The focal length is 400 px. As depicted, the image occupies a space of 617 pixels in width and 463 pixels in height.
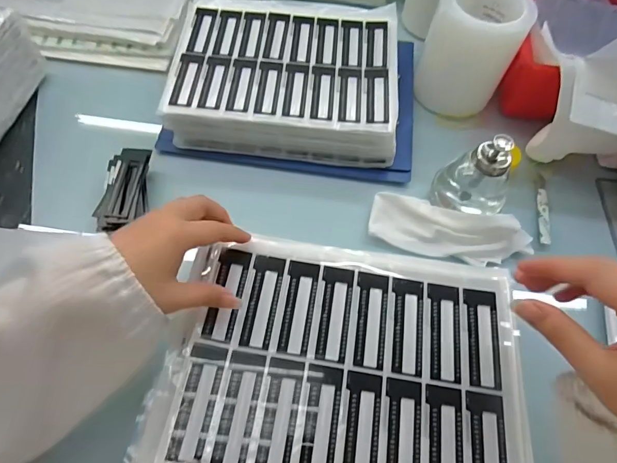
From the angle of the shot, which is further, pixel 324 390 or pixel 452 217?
pixel 452 217

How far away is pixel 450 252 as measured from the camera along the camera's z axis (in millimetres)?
438

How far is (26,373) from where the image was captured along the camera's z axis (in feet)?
0.805

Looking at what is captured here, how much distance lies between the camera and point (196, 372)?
1.042 ft

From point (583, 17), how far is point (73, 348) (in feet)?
2.426

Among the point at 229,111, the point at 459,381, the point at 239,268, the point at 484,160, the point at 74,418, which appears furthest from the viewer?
the point at 229,111

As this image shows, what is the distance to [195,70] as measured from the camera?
19.15 inches

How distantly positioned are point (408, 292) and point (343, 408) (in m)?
0.118

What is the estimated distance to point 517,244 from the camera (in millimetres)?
438

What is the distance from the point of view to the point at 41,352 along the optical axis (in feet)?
0.808

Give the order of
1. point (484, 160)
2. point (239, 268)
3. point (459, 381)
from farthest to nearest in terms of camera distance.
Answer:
1. point (484, 160)
2. point (239, 268)
3. point (459, 381)

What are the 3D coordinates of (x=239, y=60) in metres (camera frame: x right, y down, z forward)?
(-0.084, -0.209, 0.498)

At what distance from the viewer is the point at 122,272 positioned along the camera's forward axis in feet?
0.858

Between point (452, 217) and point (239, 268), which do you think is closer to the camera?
point (239, 268)

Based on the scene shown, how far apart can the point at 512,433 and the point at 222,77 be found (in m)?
0.464

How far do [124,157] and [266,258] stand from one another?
209mm

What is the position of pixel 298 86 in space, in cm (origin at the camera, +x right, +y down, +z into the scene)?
(-1.2, -17.2, 48.3)

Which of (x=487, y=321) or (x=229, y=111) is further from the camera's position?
(x=229, y=111)

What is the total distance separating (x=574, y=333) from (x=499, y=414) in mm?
108

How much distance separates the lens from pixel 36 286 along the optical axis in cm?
24.4

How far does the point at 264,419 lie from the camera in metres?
0.306

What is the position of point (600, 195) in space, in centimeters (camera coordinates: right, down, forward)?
(35.8, -4.3, 49.8)

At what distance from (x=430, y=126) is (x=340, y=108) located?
0.143 meters
